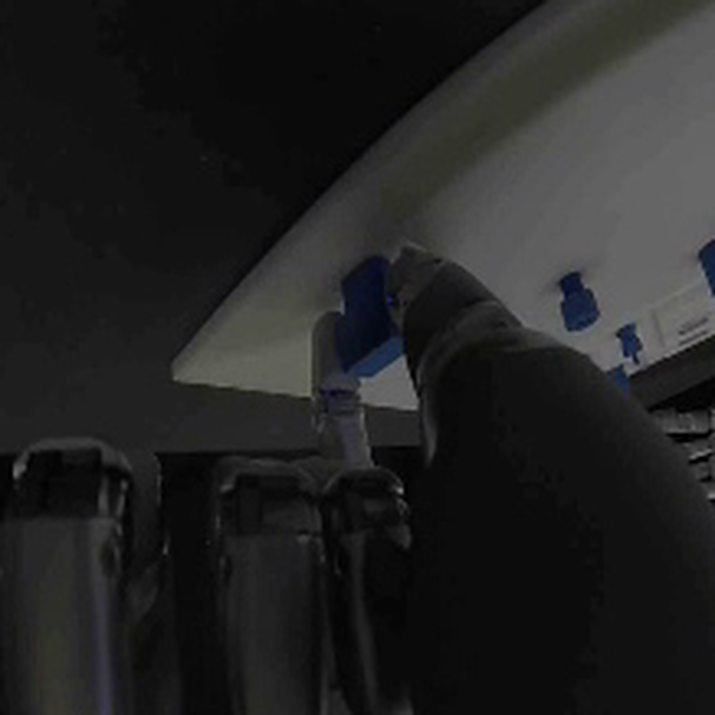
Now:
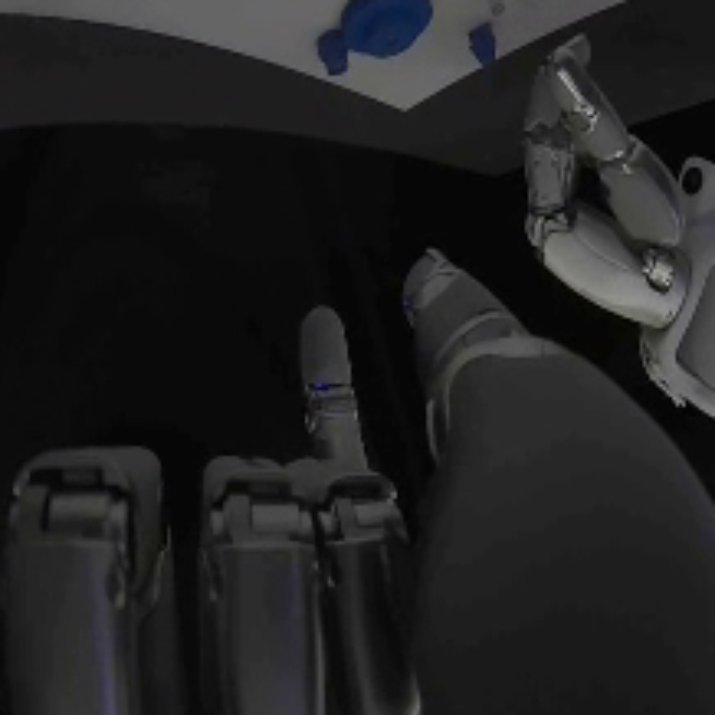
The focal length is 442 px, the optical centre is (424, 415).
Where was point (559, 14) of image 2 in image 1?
[678, 347]
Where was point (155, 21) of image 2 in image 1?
[368, 395]
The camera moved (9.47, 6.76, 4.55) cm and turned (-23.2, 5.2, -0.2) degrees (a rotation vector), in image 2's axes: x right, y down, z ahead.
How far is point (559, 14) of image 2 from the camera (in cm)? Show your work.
Match in image 1: (678, 347)
Lens distortion: too large to triangulate
Estimated depth ≈ 29.8 cm
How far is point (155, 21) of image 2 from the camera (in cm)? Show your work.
Match in image 1: (368, 395)
Lens distortion: too large to triangulate
Estimated depth ≈ 17.8 cm
